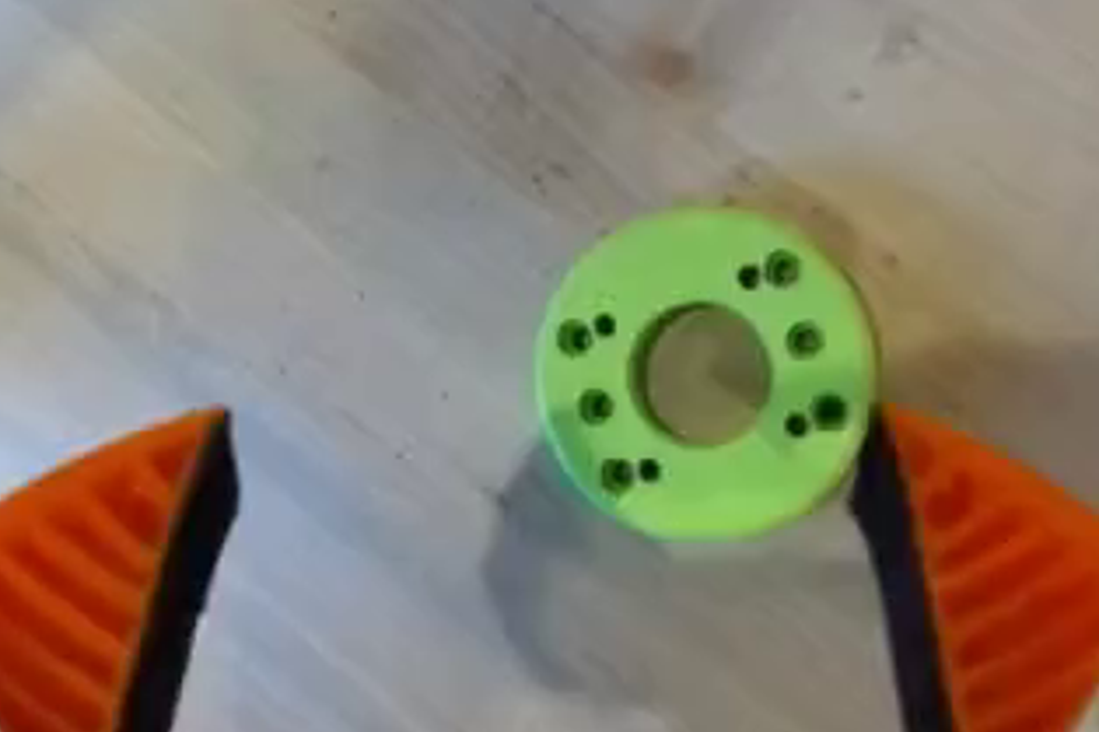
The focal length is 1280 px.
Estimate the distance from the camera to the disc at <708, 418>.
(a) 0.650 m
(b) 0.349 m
(b) 0.349 m
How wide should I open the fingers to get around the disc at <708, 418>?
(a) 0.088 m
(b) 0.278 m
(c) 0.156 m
(a) 0.088 m
